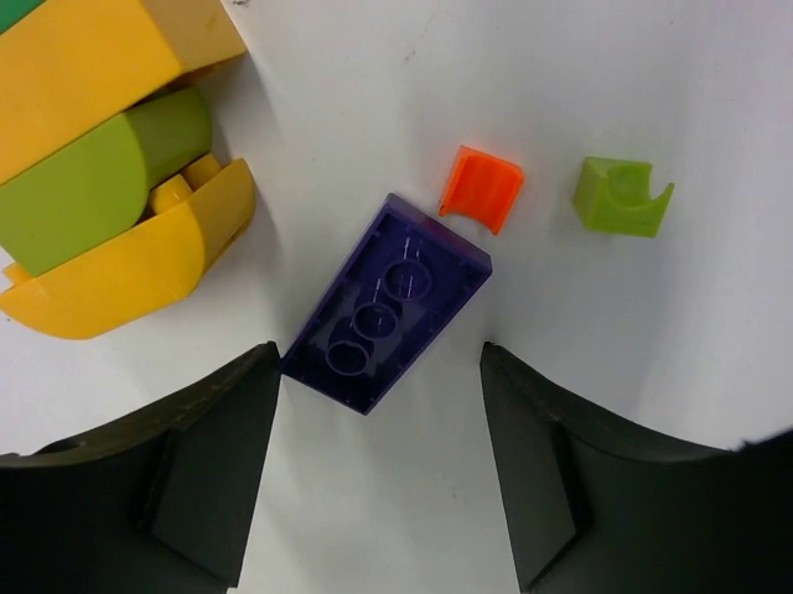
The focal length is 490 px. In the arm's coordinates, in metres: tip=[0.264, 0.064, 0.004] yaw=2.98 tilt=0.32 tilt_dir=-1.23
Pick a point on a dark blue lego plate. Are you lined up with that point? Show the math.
Dark blue lego plate: pixel (411, 272)
Spot straight below the gripper: (379, 358)
Offset right in the picture: about 0.011 m
Offset up in the picture: about 0.033 m
Picture right, in the arm's axes = (cos(yaw), sin(yaw)) = (cos(2.98), sin(2.98)) = (-0.987, 0.161)
Picture up, in the arm's axes = (-sin(yaw), cos(yaw)) = (-0.161, -0.987)
Move = offset right * picture right + offset up * picture up = 0.011 * (-0.987, 0.161) + 0.033 * (-0.161, -0.987) = (-0.016, -0.031) m
Goal = tip + move = (0.264, 0.064) + (-0.016, -0.031) = (0.248, 0.033) m
Length of the move = sqrt((-0.016)^2 + (-0.031)^2) = 0.035 m
Lined up (within 0.02 m)? 0.035 >= 0.02, so no
